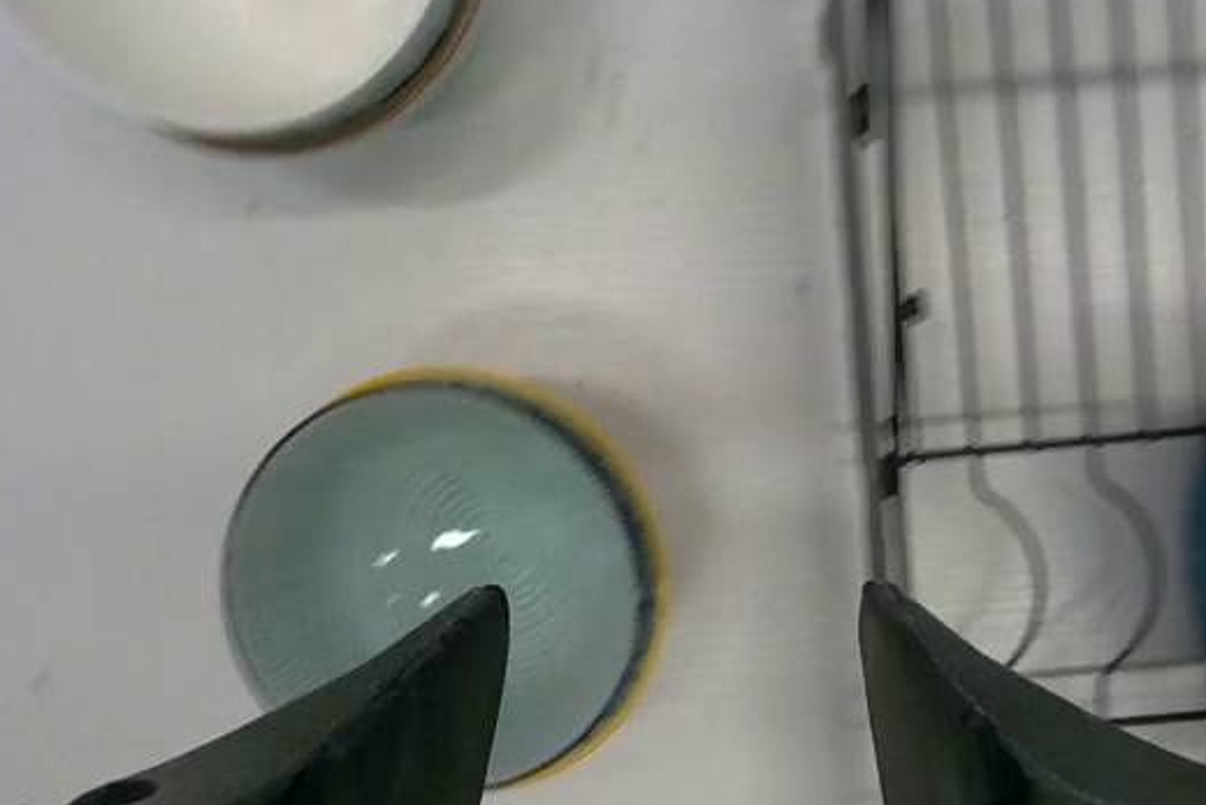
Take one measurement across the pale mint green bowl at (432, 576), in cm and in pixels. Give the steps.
Actual span ~ 12.6 cm
Opposite edges: (244, 490), (658, 641)
Apparent span = sqrt((658 - 244)**2 + (641 - 490)**2) = 441 px
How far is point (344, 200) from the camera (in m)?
0.294
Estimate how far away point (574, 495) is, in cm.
28.9
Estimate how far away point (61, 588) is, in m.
0.313
